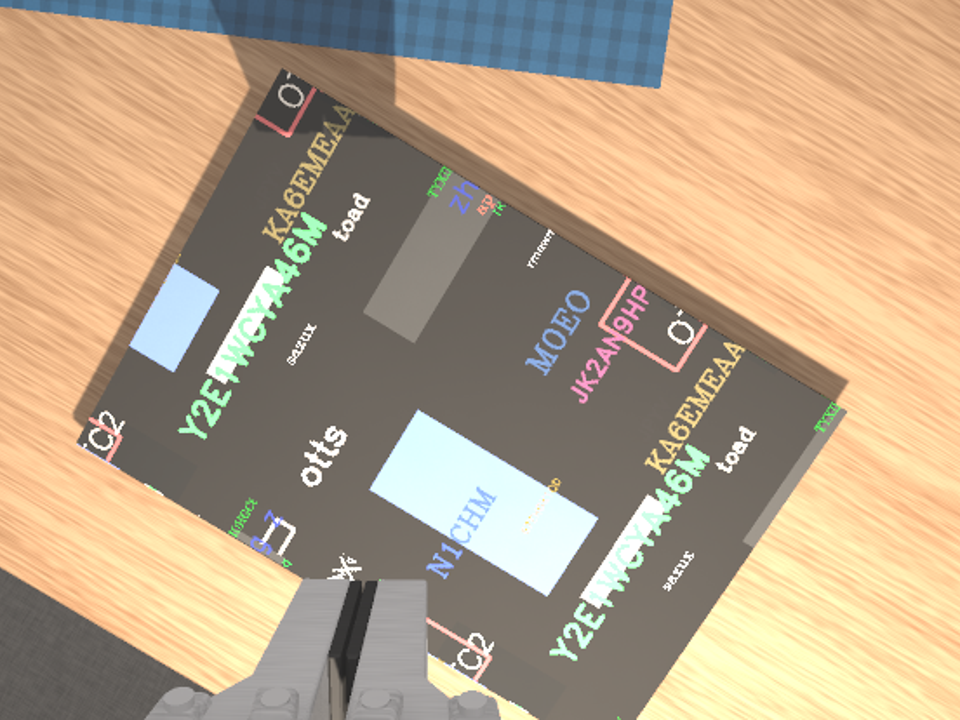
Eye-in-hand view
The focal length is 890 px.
Operator: How long is a straight line from the fingertips to the book, in centimeters? Just the number.
Robot: 11.6
Operator: Report the distance the point at [753, 475] lies ahead of the fingertips along the gripper's heading. I need it in centimeters. Just the number.
Robot: 10.9
Operator: How far above or below the gripper's pointing line does the point at [931, 105] sit in the in-hand camera, in centimeters? Just the number. Use signs: + is up.
Robot: +10.5
Operator: Does the point at [719, 232] lie closer than 9.4 cm to the tips of the claw?
Robot: no
Operator: Tell me the sideways offset of the point at [753, 475] relative to the end effector. I need it in centimeters. Just the number. Use signs: + is right.
Robot: +11.2
Operator: hmm, the point at [931, 105]... left of my hand or right?
Robot: right
